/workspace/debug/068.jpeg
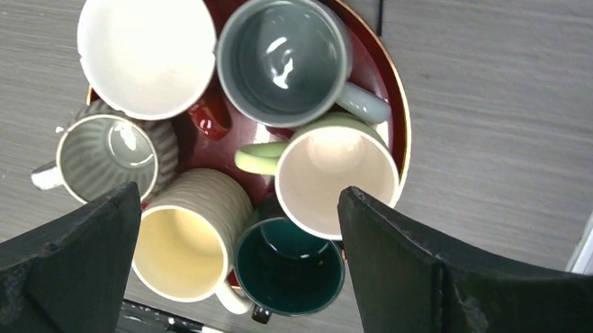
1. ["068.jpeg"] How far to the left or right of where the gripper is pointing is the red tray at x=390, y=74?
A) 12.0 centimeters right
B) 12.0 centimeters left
A)
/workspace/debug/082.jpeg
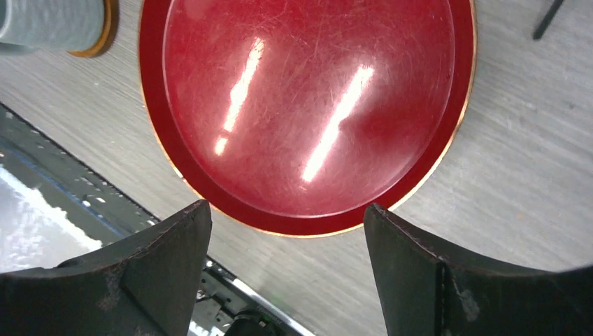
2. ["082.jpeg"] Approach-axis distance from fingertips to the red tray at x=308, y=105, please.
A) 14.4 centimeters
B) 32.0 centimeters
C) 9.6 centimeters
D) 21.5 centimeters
A)
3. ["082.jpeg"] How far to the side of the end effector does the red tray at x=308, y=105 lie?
1.8 centimeters right
